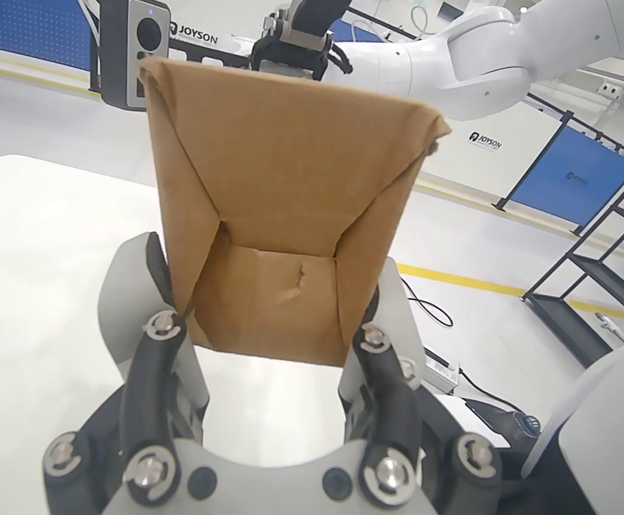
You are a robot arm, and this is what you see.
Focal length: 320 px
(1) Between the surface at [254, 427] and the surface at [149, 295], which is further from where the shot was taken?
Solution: the surface at [254, 427]
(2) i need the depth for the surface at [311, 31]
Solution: approximately 25.4 centimetres
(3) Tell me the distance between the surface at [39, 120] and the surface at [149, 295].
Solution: approximately 247.3 centimetres
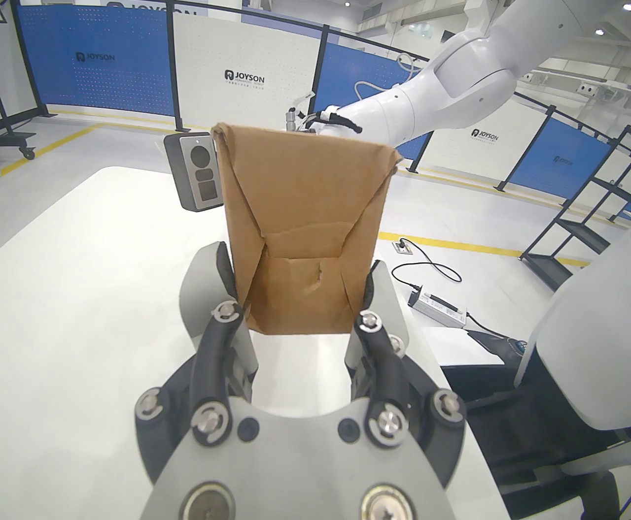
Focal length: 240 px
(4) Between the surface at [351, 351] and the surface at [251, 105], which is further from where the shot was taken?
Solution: the surface at [251, 105]
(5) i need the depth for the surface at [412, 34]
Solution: approximately 383.5 centimetres
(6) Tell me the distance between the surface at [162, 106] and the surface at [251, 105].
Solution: approximately 95.7 centimetres
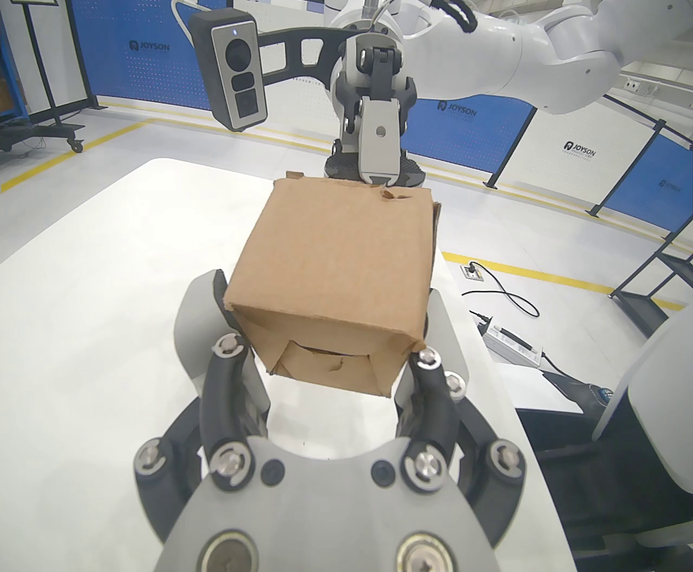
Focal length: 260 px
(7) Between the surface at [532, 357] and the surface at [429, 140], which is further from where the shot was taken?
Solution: the surface at [429, 140]
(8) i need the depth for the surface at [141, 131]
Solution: approximately 223.9 centimetres
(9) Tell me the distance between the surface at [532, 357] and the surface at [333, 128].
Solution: approximately 265.8 centimetres
